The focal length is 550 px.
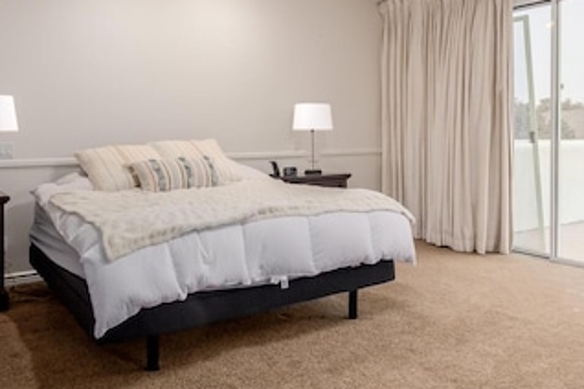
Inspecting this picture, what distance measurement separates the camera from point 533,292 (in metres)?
3.85

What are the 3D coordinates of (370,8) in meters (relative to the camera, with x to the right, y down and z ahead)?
(0.84, -2.01, 5.76)

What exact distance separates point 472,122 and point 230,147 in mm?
2194

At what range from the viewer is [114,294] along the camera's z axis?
7.60 ft

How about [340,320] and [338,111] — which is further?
[338,111]

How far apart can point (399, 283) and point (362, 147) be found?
215 cm

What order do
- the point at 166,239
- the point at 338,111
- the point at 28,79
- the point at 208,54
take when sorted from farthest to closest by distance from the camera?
the point at 338,111, the point at 208,54, the point at 28,79, the point at 166,239

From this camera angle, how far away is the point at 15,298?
3.68 metres

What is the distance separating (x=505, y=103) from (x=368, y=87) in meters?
1.57

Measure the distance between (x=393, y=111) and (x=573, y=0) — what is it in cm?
193

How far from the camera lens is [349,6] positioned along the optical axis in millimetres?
5611

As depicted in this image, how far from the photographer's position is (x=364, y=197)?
3362 mm

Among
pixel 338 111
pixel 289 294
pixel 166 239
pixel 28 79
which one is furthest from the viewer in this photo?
pixel 338 111

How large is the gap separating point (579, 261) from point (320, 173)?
2.24 meters

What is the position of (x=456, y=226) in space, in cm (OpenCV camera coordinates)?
(149, 27, 512)

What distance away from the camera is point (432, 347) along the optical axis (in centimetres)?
291

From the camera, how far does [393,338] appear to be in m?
3.02

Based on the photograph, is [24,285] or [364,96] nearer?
[24,285]

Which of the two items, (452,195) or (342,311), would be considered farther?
(452,195)

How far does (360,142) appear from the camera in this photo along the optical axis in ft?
19.2

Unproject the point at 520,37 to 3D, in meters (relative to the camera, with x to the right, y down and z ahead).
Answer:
(2.05, -1.42, 4.86)

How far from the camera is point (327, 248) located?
9.86 feet

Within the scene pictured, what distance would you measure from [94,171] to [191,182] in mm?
671
